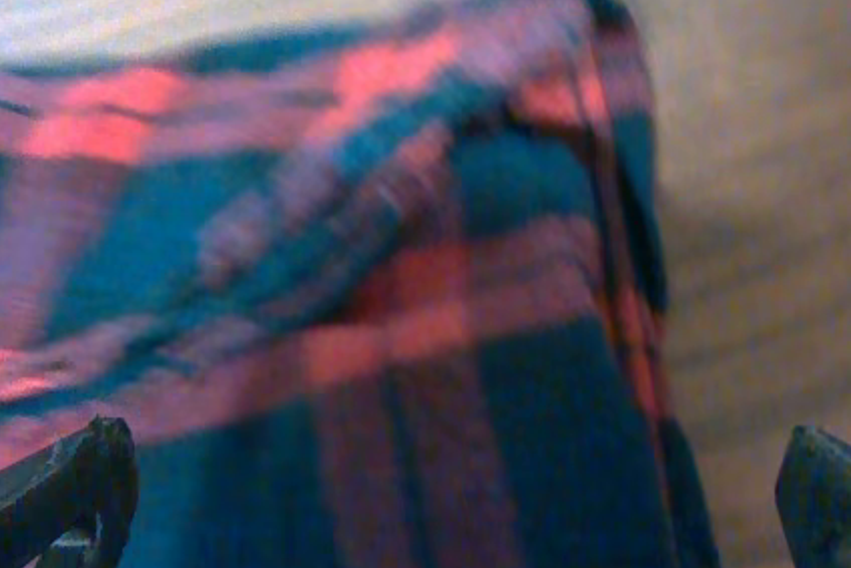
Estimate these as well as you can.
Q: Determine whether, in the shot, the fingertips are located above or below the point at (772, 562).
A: Above
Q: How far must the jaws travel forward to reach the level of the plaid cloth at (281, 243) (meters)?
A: Around 0.047 m
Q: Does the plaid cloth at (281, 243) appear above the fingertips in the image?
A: Yes
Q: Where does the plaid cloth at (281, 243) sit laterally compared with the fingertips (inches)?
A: 1.4 in left
